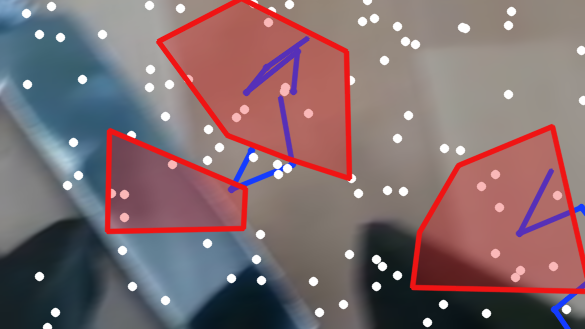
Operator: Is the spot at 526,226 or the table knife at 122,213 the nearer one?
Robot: The table knife at 122,213.
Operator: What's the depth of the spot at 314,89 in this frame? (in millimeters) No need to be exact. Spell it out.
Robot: One hundred fifteen millimetres.
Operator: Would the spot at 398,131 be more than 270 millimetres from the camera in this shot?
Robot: No.
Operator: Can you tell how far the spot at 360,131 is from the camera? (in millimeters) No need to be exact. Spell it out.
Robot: One hundred sixteen millimetres.
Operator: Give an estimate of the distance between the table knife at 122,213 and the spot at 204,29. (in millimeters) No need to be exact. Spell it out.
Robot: Thirty-two millimetres.
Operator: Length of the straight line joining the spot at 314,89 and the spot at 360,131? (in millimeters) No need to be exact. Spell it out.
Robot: Ten millimetres.
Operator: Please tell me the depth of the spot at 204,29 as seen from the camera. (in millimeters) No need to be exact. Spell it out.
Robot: One hundred eleven millimetres.
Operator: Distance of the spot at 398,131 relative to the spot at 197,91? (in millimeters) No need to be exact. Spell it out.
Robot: Thirty-three millimetres.
